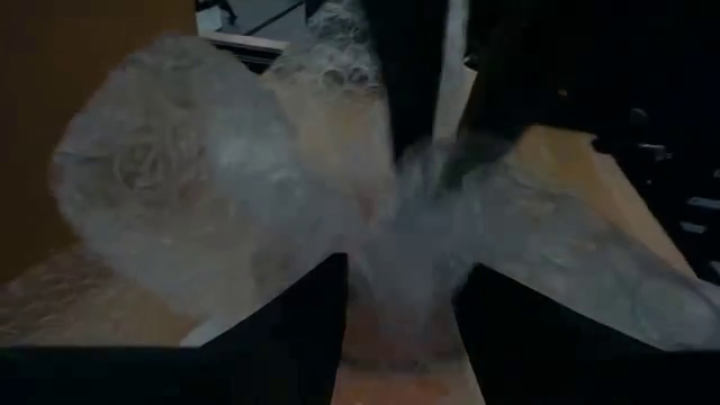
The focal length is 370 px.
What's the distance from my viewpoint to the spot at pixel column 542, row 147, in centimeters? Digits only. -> 42.2
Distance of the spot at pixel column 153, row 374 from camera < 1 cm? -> No
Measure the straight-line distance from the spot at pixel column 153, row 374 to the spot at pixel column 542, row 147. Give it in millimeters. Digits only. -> 458
